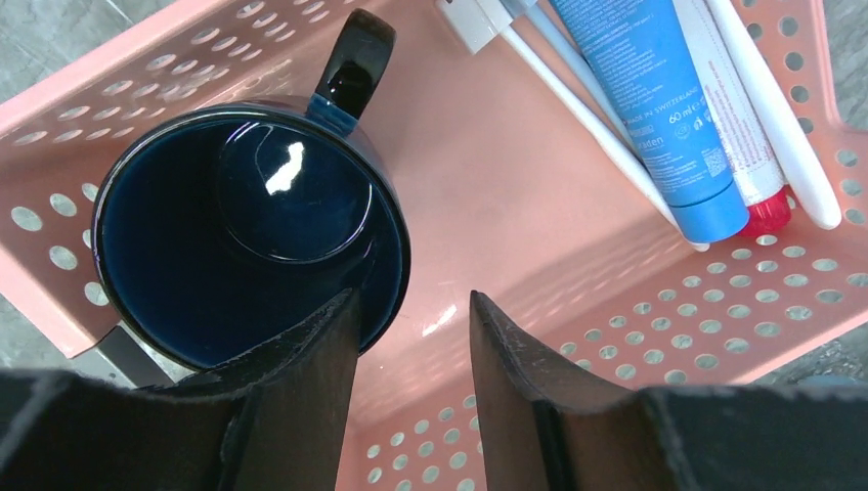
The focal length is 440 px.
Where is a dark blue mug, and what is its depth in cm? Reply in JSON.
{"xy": [248, 220], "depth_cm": 19.8}
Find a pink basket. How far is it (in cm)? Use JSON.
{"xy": [537, 230], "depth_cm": 23.2}
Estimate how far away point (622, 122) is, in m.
0.206
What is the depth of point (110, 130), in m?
0.159
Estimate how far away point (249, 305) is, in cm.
17.3
